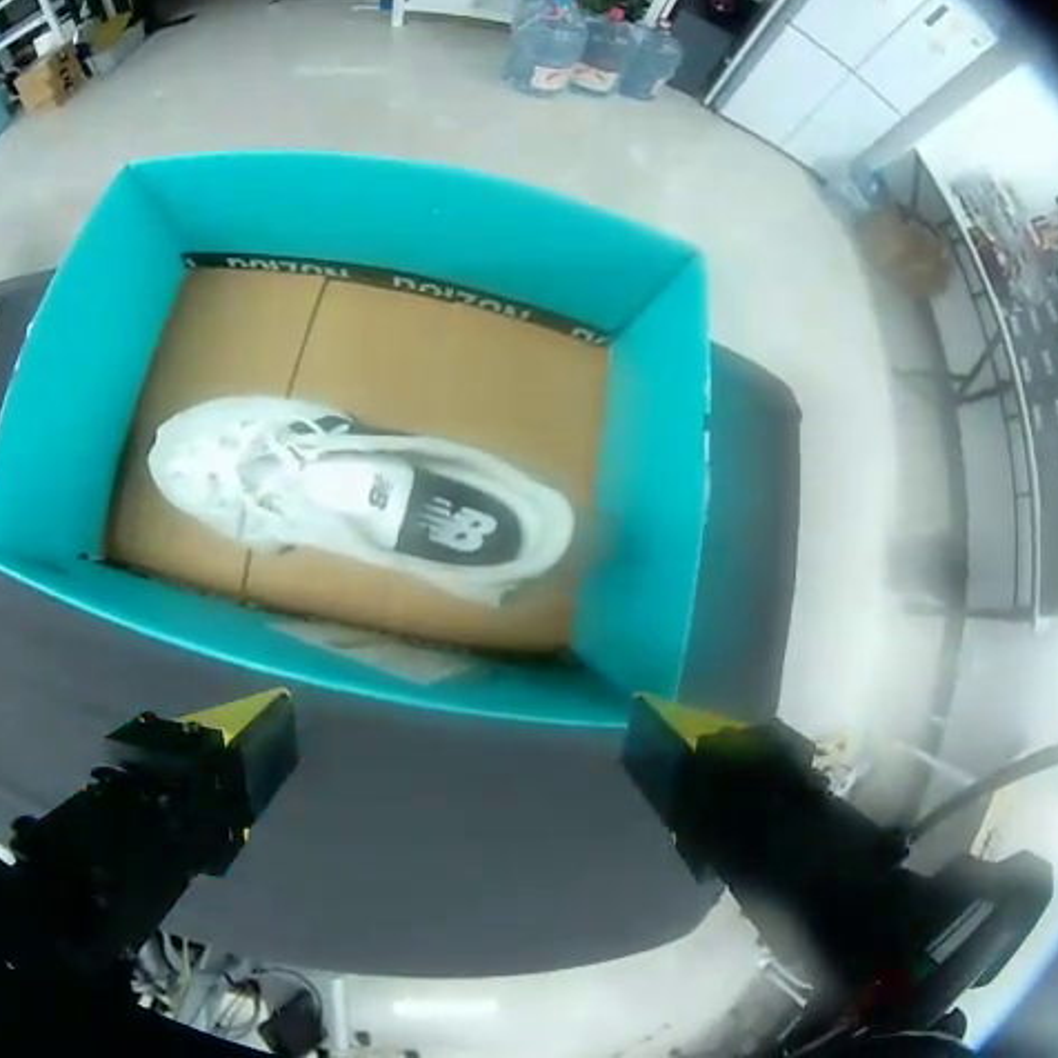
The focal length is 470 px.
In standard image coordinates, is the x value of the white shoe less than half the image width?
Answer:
Yes
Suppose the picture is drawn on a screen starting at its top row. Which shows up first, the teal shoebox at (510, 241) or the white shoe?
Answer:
The teal shoebox
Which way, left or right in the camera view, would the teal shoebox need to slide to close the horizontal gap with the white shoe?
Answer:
Left
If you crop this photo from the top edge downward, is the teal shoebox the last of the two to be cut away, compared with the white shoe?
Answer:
No
